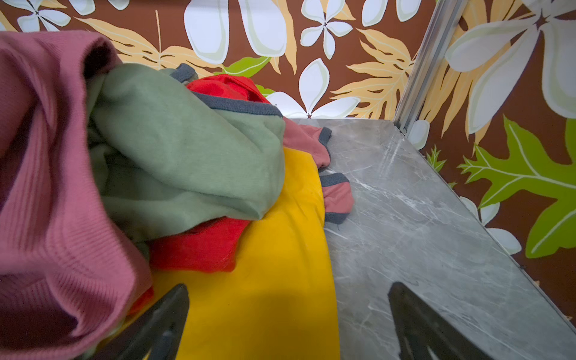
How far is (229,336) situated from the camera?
13.7 cm

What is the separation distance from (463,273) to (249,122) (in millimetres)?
254

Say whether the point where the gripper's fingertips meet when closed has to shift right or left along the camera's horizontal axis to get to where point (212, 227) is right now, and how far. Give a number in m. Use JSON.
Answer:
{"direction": "left", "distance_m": 0.055}

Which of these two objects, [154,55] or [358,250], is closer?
[358,250]

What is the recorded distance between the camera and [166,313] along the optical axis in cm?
7.6

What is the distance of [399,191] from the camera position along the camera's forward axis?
28.9cm

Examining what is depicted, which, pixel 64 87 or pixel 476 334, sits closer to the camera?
pixel 64 87

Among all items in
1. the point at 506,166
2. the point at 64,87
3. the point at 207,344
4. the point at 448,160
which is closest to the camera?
the point at 64,87

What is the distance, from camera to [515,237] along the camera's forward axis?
0.270 meters

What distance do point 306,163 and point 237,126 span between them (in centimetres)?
10.2

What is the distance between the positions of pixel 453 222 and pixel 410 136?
29.0 centimetres

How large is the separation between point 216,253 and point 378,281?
0.154 m

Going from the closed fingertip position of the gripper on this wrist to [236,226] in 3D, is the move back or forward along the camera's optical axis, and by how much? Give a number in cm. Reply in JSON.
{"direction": "forward", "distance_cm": 6.2}

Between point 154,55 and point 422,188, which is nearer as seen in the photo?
point 422,188

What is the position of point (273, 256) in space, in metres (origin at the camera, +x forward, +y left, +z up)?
(0.171, 0.012, -0.061)

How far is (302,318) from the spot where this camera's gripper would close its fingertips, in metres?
0.074

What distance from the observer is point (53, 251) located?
0.273 feet

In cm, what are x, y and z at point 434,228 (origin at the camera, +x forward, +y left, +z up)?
(24.5, -17.8, -5.6)

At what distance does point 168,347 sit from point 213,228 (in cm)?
7.6

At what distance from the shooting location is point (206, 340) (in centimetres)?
13.3

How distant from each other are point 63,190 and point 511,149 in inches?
17.55

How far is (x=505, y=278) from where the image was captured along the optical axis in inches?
8.01

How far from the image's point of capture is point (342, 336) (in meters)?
0.164

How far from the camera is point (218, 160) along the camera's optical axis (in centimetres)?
15.0

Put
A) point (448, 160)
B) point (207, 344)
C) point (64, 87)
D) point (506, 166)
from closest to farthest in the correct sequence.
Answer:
point (64, 87)
point (207, 344)
point (506, 166)
point (448, 160)

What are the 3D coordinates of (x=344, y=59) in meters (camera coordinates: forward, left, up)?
(0.411, -0.115, 0.228)

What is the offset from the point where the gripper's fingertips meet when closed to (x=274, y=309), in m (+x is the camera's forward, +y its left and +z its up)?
(0.056, 0.009, -0.040)
